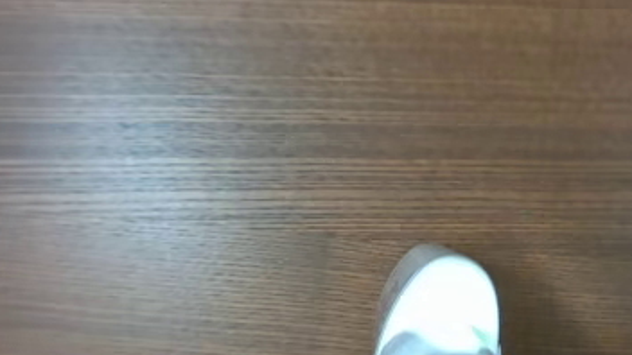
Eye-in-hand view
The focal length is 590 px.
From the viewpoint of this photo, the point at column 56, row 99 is 27.9 cm away.
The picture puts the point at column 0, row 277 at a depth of 27.5 cm.
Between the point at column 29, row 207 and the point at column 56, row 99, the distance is 4.9 cm.
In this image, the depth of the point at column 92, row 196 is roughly 27.3 cm.
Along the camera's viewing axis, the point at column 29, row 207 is 27.6 cm out.
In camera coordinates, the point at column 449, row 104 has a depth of 25.6 cm.
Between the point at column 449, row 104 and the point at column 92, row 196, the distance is 16.3 cm.
